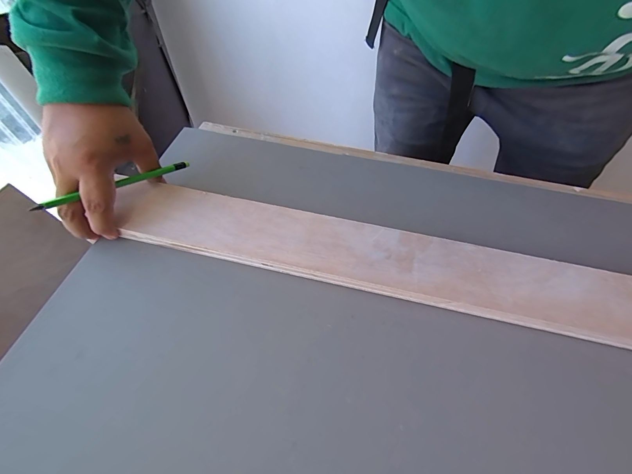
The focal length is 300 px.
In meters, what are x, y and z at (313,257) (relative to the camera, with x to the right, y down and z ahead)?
(-0.003, 0.020, 0.295)

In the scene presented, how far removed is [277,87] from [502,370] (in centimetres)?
91.1

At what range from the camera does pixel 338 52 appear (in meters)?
0.78

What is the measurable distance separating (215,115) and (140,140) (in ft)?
2.42

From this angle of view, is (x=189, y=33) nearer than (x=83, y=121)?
No

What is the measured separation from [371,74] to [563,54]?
0.63 metres

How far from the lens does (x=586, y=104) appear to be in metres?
0.41

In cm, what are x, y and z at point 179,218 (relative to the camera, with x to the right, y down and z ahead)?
(-14.7, -2.0, 31.7)

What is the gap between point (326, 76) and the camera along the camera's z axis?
82.4cm

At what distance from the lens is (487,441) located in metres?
0.52

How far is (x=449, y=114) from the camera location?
1.550 feet

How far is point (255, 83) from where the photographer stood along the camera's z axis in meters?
0.90

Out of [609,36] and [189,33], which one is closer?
[609,36]

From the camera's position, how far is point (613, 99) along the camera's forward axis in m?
0.41

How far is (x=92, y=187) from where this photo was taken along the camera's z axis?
0.28 meters

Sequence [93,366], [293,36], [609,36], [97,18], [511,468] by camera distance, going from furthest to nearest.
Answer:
[293,36]
[511,468]
[93,366]
[97,18]
[609,36]

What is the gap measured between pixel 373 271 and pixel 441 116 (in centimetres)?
33.7

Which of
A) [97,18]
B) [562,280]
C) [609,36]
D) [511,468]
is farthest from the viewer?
[511,468]

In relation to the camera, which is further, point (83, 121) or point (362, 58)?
point (362, 58)

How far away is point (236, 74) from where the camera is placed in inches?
35.49

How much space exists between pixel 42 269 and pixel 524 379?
3.927 ft

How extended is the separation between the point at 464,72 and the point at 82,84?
0.47 m

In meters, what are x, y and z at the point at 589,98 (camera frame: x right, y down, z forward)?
(0.374, -0.189, 0.404)
